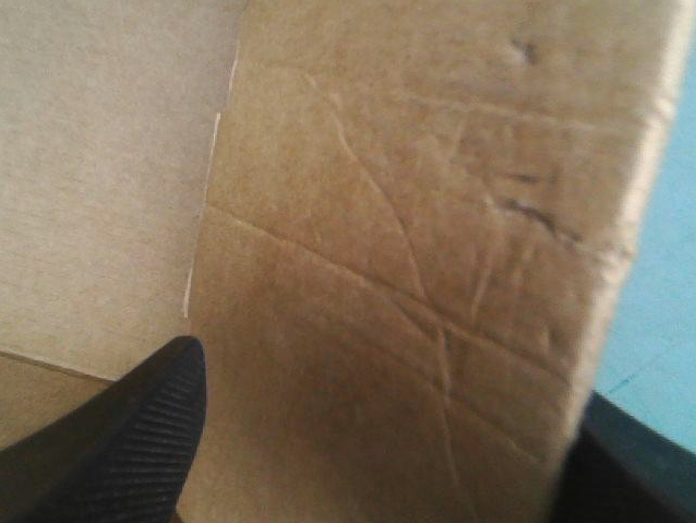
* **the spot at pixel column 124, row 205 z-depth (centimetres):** 18.9
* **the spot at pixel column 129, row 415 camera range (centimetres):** 8.7
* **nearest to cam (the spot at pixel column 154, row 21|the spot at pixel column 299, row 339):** spot at pixel column 299, row 339
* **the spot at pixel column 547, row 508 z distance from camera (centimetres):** 8.8
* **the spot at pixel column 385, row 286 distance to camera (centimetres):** 10.6
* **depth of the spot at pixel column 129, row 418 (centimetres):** 8.6
